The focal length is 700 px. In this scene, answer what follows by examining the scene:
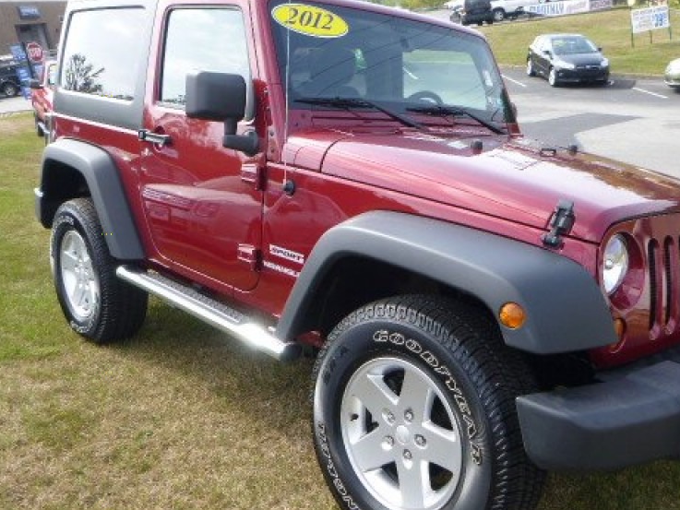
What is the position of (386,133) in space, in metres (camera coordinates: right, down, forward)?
(0.20, -0.53, 3.06)

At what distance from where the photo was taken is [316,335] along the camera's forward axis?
9.95 ft

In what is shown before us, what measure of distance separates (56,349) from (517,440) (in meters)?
3.26

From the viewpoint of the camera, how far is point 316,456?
274 cm

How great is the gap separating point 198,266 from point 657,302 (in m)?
2.20

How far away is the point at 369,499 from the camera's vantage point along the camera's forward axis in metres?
2.52

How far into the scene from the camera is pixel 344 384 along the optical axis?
101 inches

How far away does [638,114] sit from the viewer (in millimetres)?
15829

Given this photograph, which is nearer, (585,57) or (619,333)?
(619,333)

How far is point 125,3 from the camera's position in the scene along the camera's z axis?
4086mm

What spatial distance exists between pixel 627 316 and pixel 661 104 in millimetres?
17078

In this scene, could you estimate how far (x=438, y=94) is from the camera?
3.48 metres

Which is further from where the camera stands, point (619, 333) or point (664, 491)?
point (664, 491)

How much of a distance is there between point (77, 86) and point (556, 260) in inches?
139

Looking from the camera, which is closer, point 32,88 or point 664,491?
point 664,491

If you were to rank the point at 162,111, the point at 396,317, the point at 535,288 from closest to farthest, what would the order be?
the point at 535,288 → the point at 396,317 → the point at 162,111

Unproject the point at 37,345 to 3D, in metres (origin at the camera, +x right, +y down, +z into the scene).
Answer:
(-1.89, 0.57, 4.53)

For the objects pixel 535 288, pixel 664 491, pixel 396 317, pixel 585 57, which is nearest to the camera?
pixel 535 288

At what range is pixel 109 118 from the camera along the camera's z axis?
404 centimetres

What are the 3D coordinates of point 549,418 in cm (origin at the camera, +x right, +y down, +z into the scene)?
(59, 46, 193)

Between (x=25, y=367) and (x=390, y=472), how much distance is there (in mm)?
2587

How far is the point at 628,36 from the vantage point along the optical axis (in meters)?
30.7

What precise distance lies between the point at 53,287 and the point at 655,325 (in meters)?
4.82
